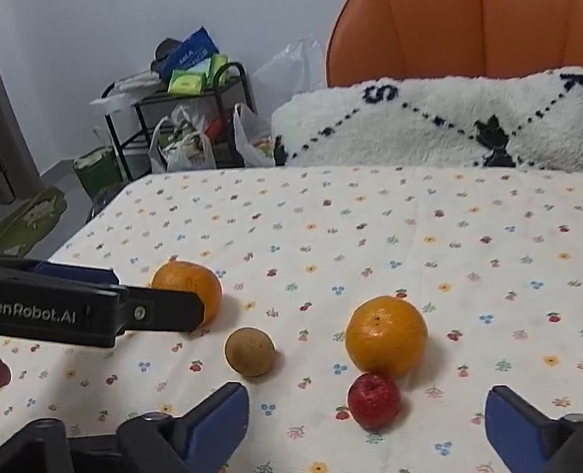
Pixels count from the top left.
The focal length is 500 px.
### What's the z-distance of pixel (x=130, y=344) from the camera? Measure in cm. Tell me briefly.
It's 30 cm away.

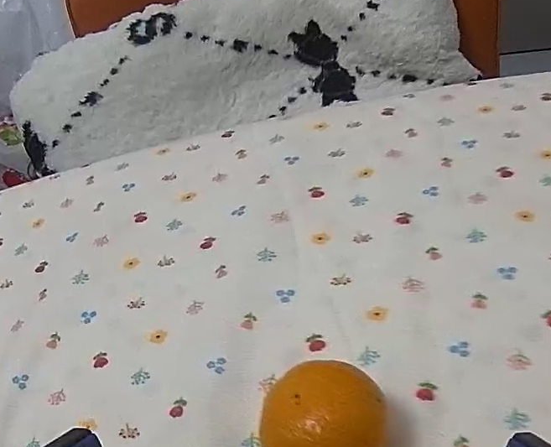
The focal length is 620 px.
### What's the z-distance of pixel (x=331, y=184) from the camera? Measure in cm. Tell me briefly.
It's 30 cm away.

